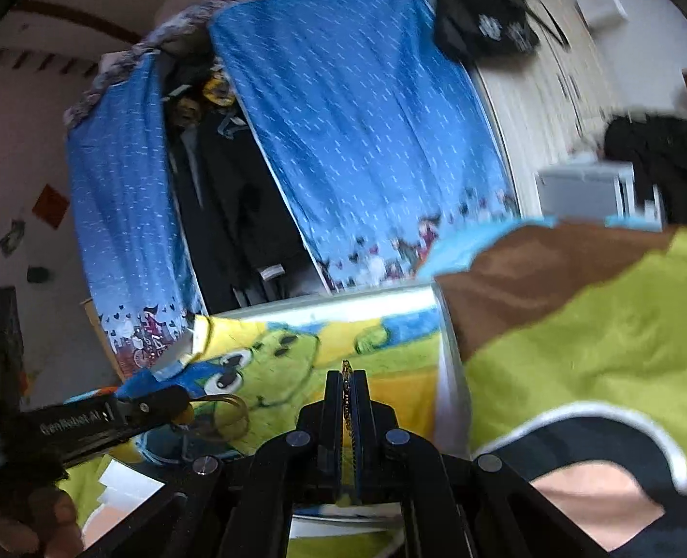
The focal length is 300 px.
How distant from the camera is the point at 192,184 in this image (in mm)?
862

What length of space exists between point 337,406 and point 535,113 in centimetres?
108.1

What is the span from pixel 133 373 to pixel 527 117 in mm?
1821

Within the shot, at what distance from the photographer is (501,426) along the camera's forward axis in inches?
6.76

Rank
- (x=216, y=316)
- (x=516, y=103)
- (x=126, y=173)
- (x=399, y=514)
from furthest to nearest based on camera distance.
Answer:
1. (x=126, y=173)
2. (x=516, y=103)
3. (x=216, y=316)
4. (x=399, y=514)

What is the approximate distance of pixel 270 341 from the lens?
0.36 m

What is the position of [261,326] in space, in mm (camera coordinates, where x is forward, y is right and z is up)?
(382, -109, -62)

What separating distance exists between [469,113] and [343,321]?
739 mm

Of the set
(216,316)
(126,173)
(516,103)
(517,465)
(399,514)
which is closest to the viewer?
(399,514)

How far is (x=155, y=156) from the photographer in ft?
2.64

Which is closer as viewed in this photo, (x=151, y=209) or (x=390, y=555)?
(x=390, y=555)

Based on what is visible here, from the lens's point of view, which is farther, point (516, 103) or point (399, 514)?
point (516, 103)

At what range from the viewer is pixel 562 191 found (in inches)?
26.07

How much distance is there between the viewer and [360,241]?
87.4cm

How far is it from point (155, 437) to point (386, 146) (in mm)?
839

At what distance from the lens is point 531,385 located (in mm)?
178

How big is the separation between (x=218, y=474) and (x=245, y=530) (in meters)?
0.02

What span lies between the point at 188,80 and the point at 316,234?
2.458ft

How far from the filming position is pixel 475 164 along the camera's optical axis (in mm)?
731

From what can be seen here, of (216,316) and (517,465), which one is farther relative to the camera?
(216,316)

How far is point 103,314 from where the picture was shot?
0.97 meters

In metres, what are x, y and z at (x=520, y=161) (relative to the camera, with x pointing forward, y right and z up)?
(0.786, 0.570, 0.395)

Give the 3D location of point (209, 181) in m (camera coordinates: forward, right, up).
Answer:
(0.860, -0.431, 0.323)
